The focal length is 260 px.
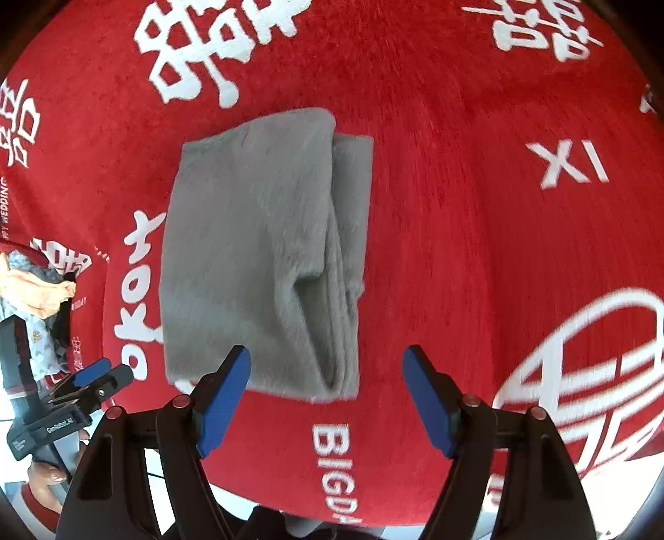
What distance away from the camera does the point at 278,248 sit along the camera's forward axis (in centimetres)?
18.2

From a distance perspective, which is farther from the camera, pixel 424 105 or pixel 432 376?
pixel 424 105

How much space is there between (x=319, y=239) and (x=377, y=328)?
0.285ft

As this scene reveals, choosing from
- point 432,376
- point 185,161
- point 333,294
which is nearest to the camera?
point 432,376

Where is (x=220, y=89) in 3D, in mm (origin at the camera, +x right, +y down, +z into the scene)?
(-114, -209, 199)

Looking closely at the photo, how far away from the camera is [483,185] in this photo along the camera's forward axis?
0.675 ft

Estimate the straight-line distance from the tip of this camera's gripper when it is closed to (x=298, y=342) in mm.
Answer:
50

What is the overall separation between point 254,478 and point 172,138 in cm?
44.0

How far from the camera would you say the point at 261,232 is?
197 millimetres

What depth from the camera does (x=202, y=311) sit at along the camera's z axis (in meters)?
0.22

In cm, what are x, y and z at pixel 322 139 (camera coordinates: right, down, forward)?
(-0.4, -12.1, 19.0)

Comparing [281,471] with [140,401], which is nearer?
[281,471]

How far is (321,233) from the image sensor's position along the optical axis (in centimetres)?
17.9

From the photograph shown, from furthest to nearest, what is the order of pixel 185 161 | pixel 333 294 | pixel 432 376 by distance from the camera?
pixel 185 161 → pixel 333 294 → pixel 432 376

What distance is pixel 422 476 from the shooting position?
6.80 inches

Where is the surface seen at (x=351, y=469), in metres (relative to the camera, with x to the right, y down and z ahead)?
(0.024, 0.175, 0.194)

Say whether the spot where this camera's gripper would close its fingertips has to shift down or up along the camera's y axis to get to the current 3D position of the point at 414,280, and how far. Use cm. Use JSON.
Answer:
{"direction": "up", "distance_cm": 3.9}

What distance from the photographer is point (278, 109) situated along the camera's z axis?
0.772 feet

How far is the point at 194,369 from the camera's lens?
0.23 meters

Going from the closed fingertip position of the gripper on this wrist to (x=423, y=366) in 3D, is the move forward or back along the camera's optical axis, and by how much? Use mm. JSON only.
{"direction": "back", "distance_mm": 35}

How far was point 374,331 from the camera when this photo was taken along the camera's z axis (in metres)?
0.20

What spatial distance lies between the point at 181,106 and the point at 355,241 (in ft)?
0.84

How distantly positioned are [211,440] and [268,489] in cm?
25.2

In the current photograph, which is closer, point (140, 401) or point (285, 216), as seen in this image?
point (285, 216)

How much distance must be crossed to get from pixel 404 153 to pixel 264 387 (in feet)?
0.82

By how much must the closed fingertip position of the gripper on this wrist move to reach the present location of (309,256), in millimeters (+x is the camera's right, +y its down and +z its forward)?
(-13, -55, 45)

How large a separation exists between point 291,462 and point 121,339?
0.41 meters
